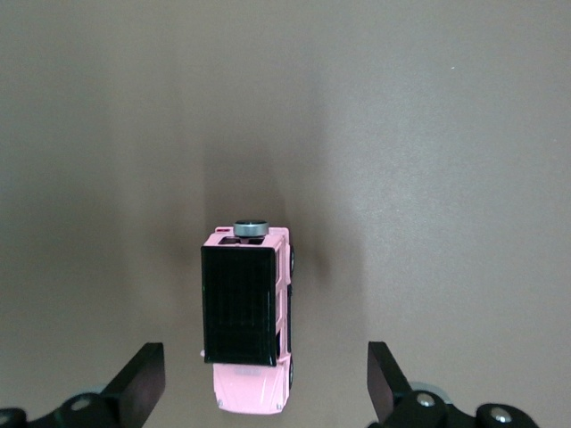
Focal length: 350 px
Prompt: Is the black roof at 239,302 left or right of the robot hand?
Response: left

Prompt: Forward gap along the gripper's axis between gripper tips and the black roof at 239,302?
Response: 2.8 cm

